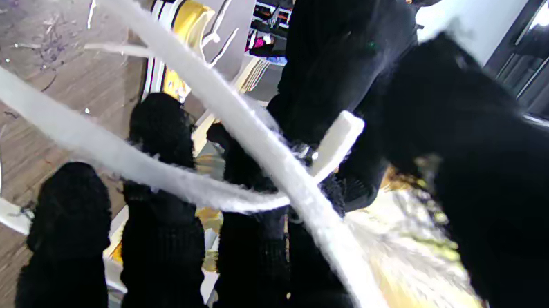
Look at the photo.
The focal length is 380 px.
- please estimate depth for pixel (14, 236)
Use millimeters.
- Approx. 319mm
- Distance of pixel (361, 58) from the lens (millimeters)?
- Approx. 184mm
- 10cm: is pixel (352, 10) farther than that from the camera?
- Yes
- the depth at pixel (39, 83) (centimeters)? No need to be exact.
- Approx. 30cm
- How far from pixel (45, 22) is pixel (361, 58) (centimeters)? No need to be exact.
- Approx. 26cm
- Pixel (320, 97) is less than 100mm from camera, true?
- No
